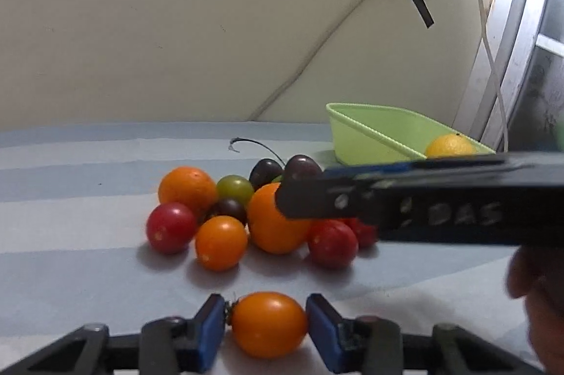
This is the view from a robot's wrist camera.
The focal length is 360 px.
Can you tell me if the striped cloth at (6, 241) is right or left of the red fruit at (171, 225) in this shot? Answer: left
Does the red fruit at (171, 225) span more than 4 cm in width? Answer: no
